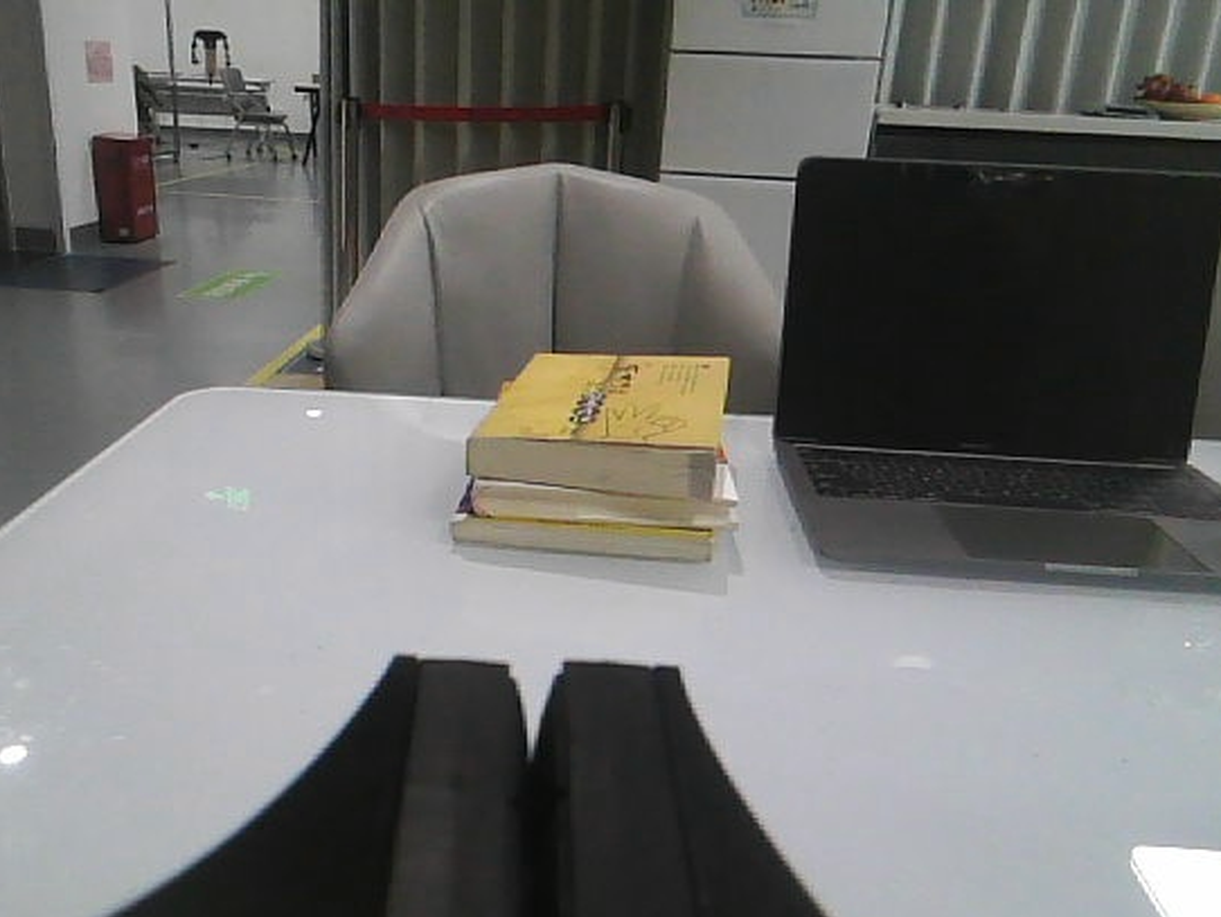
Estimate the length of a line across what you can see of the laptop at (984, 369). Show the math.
True span: about 29.2 cm
Edge pixels: (783, 360), (1197, 379)
Apparent span = sqrt((1197 - 783)^2 + (379 - 360)^2) = 414 px
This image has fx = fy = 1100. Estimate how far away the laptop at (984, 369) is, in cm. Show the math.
Depth = focal length * true span / apparent span = 1100 * 29.2 / 414 = 77.6 cm
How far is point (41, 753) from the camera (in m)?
0.444
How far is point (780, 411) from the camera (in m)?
0.815
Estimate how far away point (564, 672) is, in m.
0.111
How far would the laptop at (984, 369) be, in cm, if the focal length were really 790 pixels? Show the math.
Depth = focal length * true span / apparent span = 790 * 29.2 / 414 = 55.7 cm
